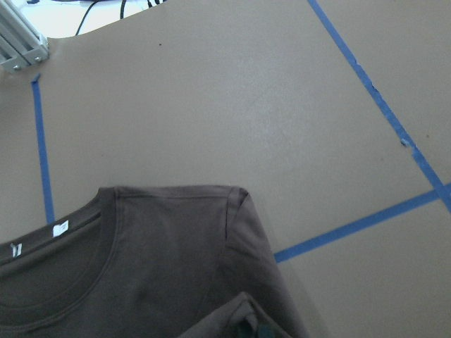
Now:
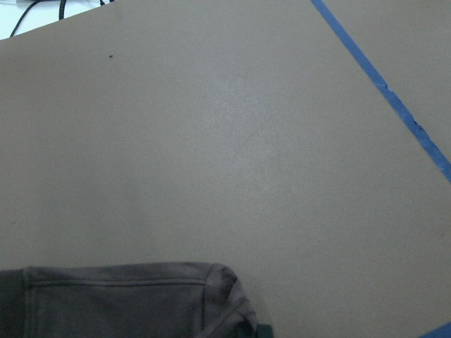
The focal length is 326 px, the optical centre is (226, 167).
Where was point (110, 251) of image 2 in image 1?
[166, 175]
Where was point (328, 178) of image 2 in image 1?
[309, 126]
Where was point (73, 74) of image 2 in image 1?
[131, 59]
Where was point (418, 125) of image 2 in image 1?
[375, 88]
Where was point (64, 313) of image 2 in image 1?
[140, 211]
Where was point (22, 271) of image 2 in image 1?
[113, 188]
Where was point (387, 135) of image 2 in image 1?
[353, 96]
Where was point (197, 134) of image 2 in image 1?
[220, 99]
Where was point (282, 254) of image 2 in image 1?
[277, 174]
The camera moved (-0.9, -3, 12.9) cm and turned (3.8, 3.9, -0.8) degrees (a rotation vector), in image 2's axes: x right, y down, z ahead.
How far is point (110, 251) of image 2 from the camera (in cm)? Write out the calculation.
Match in image 1: (166, 175)
Lens distortion: small
Corrected for the turn = (166, 175) rotated by (-3.8, -3.9, 0.8) degrees = (142, 196)
Parallax in y = 196 − 251 = -55 px
Pixels from centre = 196 − 167 = 29 px
Depth = (focal length × move down − pixels from centre × move ahead) / parallax = (326 × (-3) − 29 × 12.9) / (-55) = (-978 − 374.1) / (-55) = -1352.1 / (-55) = 24.6 cm
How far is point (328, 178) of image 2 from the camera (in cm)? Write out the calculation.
Match in image 1: (309, 126)
Lens distortion: small
Corrected for the turn = (309, 126) rotated by (-3.8, -3.9, 0.8) degrees = (286, 149)
Parallax in x = 286 − 328 = -42 px
Pixels from centre = 286 − 226 = 60 px
Depth = (focal length × move right − pixels from centre × move ahead) / parallax = (326 × (-0.9) − 60 × 12.9) / (-42) = (-293.4 − 774) / (-42) = -1067.4 / (-42) = 25.4 cm
